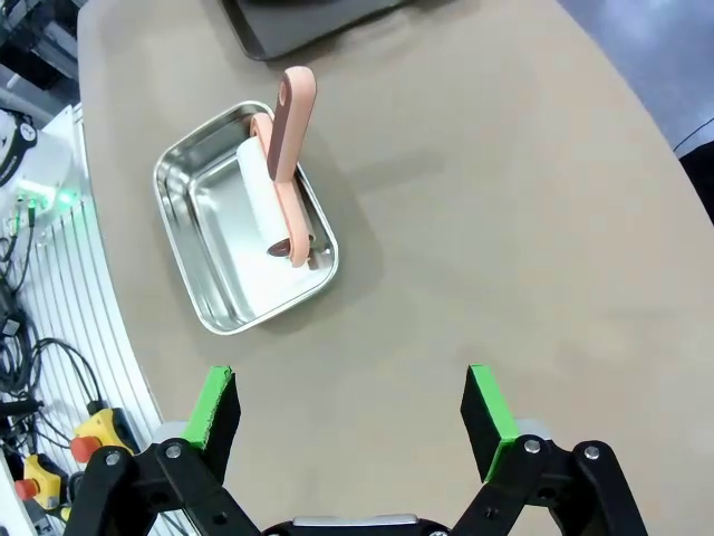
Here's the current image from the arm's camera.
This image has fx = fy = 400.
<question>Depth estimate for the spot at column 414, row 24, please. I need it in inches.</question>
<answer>From the viewpoint of this photo, the spot at column 414, row 24 is 14.8 inches away.</answer>
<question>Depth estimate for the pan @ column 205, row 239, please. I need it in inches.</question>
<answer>From the viewpoint of this photo, the pan @ column 205, row 239 is 14.6 inches away.</answer>
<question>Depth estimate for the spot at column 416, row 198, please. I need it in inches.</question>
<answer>From the viewpoint of this photo, the spot at column 416, row 198 is 13.8 inches away.</answer>
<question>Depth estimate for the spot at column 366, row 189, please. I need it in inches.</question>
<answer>From the viewpoint of this photo, the spot at column 366, row 189 is 14.1 inches away.</answer>
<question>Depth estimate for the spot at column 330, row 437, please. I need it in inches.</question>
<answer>From the viewpoint of this photo, the spot at column 330, row 437 is 13.2 inches away.</answer>
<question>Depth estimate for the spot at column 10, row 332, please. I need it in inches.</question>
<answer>From the viewpoint of this photo, the spot at column 10, row 332 is 21.5 inches away.</answer>
